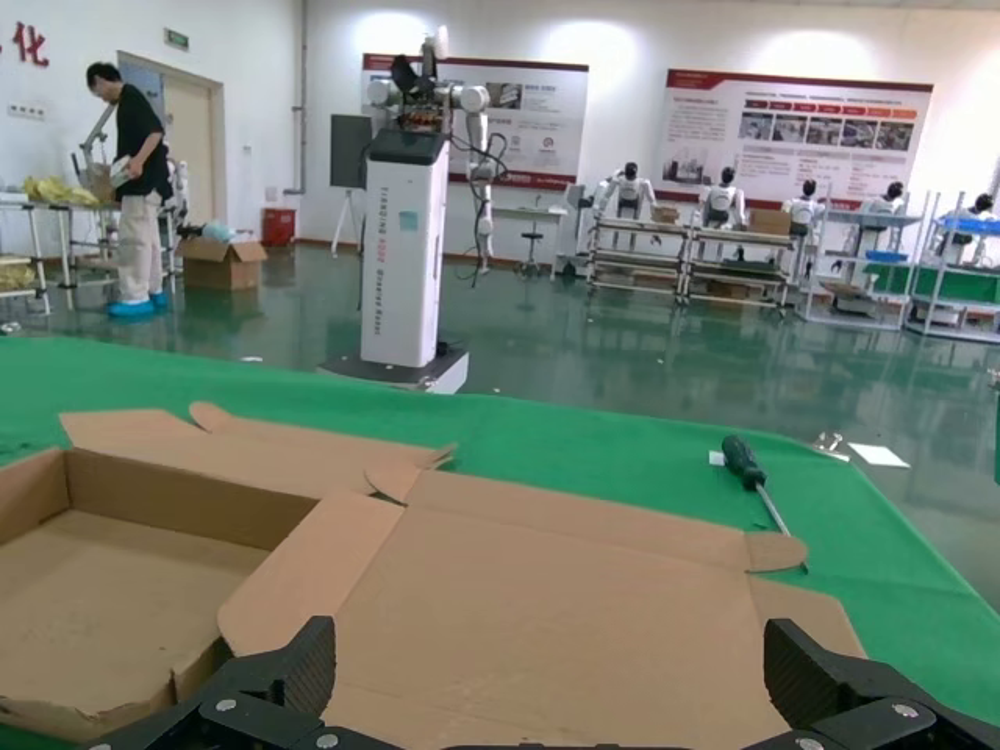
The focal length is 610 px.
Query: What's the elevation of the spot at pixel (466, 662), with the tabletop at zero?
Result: 3.7 centimeters
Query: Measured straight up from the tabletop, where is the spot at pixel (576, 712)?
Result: 3.8 centimeters
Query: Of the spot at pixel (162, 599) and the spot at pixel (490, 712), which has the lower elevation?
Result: the spot at pixel (162, 599)
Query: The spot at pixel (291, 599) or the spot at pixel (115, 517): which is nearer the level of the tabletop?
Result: the spot at pixel (115, 517)
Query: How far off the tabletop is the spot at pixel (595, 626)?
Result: 3.5 centimeters
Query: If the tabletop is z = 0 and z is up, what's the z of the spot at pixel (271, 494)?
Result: 4.4 centimeters
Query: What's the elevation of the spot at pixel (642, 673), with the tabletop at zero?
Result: 3.7 centimeters
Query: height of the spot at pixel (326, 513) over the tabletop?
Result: 5.5 centimeters
